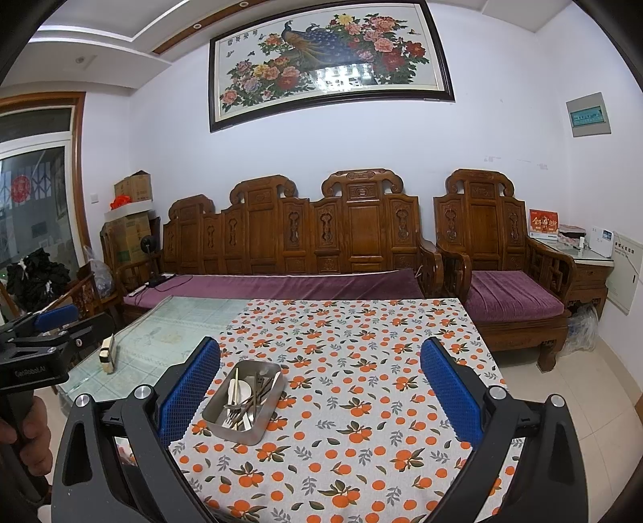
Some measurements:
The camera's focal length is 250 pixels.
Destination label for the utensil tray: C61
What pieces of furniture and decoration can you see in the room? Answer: Wooden bench, wooden armchair, tables, framed picture
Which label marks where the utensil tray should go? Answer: C61
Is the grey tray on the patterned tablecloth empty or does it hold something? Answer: It holds utensils
Would you say the tray at <257, 437> is behind the spot at <376, 180>, depth-wise, from the camera's view? Format: JSON Answer: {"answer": false}
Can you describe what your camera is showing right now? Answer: A gripper with blue pads is in front of a table with an orange-patterned cloth and a grey tray of utensils, in a room with carved wooden seating and a large framed floral picture.
